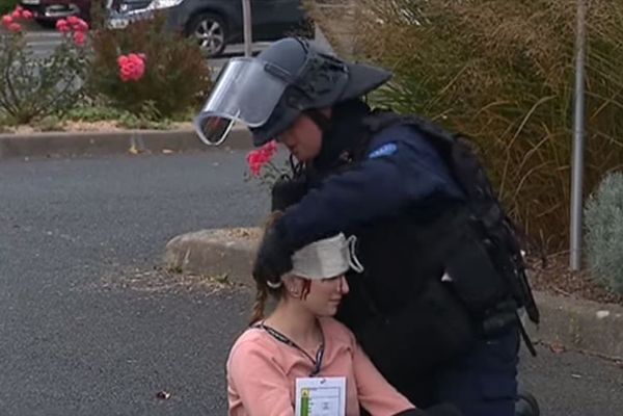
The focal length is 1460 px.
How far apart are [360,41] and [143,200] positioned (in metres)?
2.95

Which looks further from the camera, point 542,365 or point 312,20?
point 312,20

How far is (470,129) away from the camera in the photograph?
720 cm

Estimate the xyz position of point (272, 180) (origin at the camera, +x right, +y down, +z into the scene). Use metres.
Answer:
(-0.21, -0.15, 8.00)

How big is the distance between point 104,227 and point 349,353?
604cm

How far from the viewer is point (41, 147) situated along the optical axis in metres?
12.3

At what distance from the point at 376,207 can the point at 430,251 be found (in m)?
0.15

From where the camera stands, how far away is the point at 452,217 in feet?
9.89

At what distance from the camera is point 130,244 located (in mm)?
8500

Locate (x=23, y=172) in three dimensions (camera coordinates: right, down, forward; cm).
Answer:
(-227, -28, 1148)

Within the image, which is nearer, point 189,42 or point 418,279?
point 418,279

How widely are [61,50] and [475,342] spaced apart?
416 inches

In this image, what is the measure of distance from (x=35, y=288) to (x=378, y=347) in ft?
14.9

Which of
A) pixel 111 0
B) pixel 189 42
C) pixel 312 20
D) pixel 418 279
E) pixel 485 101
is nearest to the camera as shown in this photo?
pixel 418 279

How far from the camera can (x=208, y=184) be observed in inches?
426

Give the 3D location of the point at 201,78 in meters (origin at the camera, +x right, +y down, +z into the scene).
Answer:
(-1.02, -1.20, 13.55)

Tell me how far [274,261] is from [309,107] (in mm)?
328

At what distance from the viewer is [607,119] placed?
6.98m

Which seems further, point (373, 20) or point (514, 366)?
point (373, 20)

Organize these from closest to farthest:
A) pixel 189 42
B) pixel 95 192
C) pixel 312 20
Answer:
pixel 312 20 → pixel 95 192 → pixel 189 42

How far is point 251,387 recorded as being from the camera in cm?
305

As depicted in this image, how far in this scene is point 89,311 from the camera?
6.93 meters

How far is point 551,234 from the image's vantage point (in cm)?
729
